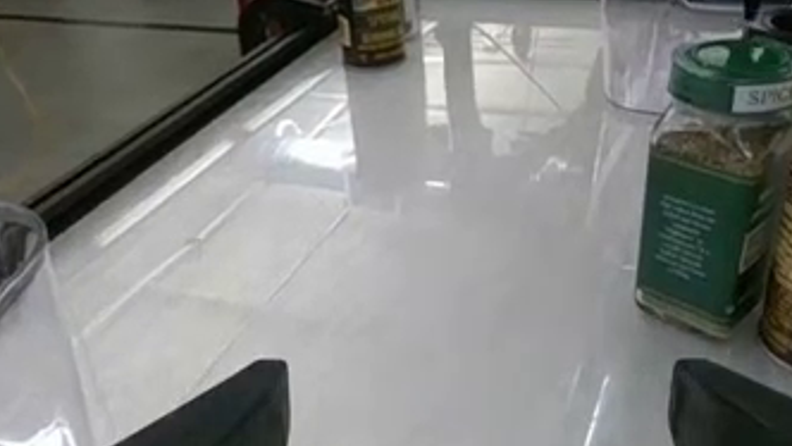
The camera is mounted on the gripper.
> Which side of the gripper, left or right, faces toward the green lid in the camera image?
right
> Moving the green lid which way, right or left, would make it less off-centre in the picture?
left
